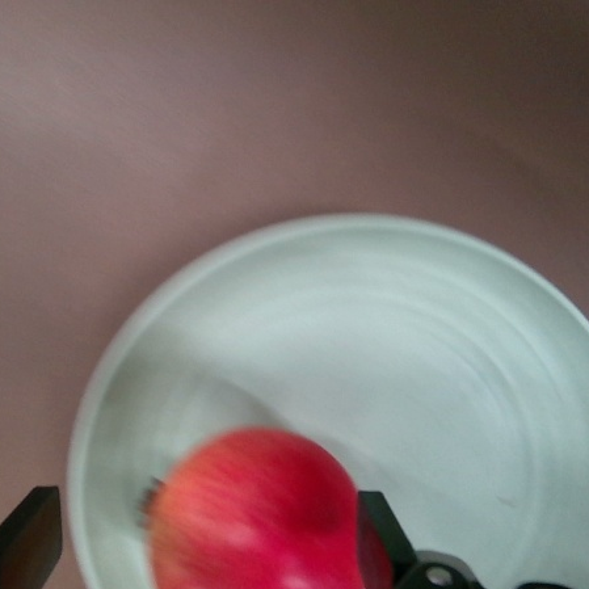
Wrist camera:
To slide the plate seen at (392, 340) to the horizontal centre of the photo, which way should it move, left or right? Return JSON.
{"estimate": "left"}
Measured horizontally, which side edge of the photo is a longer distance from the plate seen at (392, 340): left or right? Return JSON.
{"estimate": "left"}
